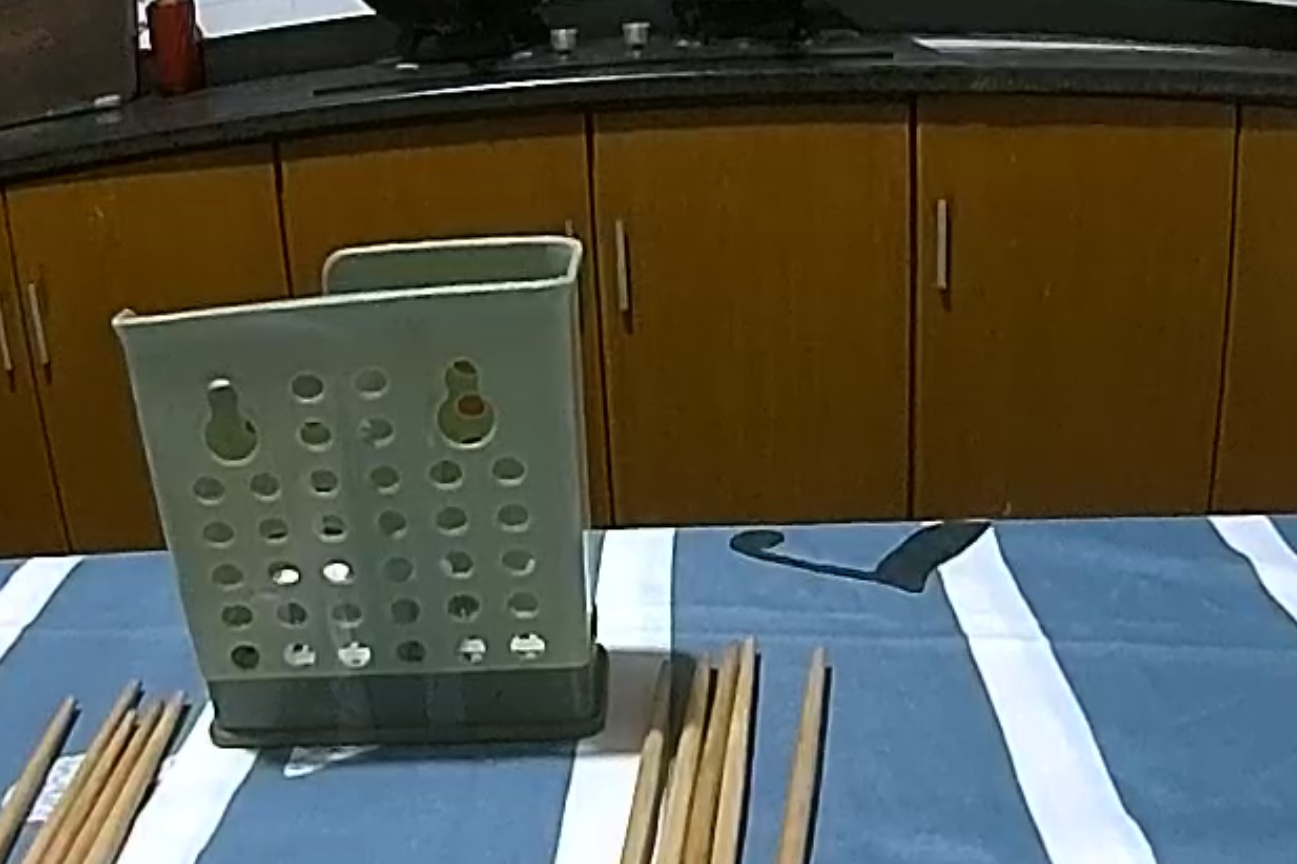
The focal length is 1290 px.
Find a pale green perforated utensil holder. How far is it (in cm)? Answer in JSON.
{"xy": [381, 492], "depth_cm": 36.3}
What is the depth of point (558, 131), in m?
1.425
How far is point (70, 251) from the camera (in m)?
1.462
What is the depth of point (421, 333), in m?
0.338
